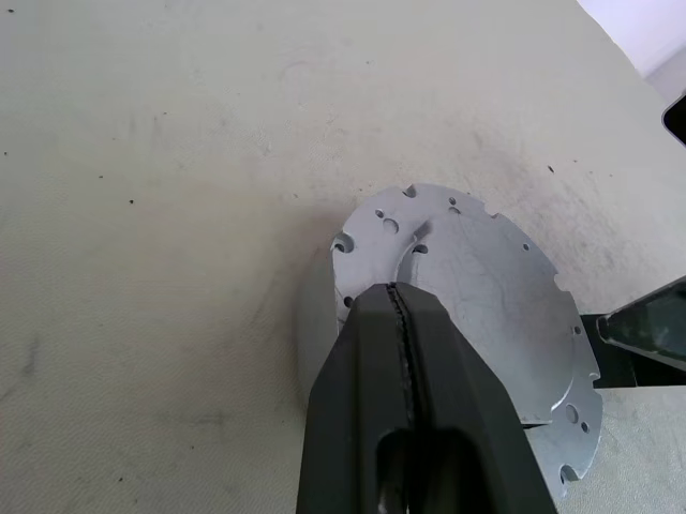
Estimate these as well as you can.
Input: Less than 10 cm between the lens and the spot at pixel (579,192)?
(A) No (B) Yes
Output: (A) No
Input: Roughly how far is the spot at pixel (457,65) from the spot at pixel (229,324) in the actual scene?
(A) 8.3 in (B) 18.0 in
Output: (A) 8.3 in
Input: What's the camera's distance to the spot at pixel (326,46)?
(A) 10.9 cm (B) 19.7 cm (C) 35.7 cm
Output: (B) 19.7 cm
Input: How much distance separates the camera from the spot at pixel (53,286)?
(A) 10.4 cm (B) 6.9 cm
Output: (A) 10.4 cm
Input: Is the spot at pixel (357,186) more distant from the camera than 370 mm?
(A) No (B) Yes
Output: (A) No
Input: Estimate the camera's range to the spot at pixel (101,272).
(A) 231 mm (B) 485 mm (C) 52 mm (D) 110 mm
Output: (D) 110 mm
